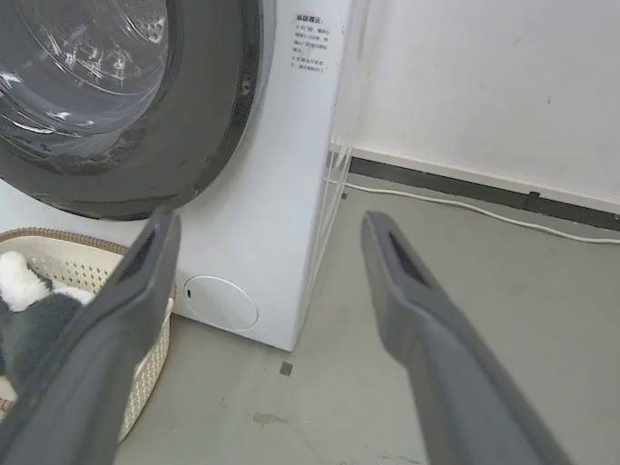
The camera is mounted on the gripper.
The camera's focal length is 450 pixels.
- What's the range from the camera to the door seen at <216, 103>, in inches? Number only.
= 15.0
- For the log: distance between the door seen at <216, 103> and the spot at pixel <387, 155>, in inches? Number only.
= 27.5
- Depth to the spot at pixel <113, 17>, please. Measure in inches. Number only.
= 17.8
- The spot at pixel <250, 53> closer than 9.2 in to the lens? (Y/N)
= N
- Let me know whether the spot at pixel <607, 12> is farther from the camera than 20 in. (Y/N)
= Y
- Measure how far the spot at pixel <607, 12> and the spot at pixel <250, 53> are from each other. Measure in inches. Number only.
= 28.5
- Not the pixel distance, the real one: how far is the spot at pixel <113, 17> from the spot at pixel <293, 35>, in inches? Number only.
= 8.9
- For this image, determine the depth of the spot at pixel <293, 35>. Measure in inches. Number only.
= 14.6
